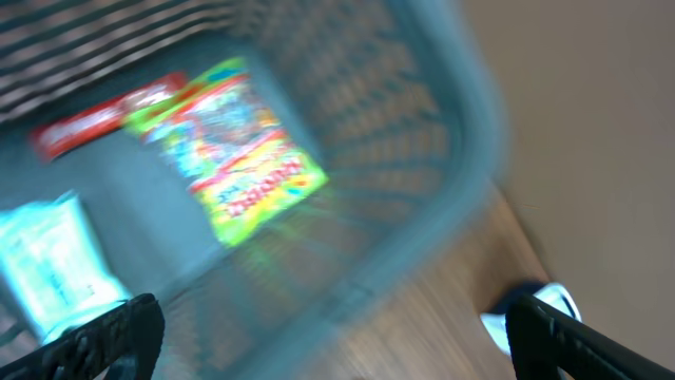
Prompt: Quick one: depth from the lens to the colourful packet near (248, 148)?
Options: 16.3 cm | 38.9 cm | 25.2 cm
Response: 38.9 cm

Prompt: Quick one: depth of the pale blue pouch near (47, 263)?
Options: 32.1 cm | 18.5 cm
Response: 32.1 cm

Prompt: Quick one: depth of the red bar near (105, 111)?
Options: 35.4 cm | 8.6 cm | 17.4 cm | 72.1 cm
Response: 35.4 cm

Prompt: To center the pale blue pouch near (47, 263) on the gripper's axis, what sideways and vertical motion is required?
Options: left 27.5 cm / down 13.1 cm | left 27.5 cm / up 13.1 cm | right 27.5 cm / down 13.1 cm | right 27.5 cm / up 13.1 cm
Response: left 27.5 cm / down 13.1 cm

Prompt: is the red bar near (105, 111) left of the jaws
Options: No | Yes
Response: Yes

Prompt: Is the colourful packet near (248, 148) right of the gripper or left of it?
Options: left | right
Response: left

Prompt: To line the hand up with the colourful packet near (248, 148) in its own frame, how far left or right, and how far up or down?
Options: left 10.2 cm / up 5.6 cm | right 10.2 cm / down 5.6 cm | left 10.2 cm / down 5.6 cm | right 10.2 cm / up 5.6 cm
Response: left 10.2 cm / down 5.6 cm

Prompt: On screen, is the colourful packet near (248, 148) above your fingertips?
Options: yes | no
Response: yes

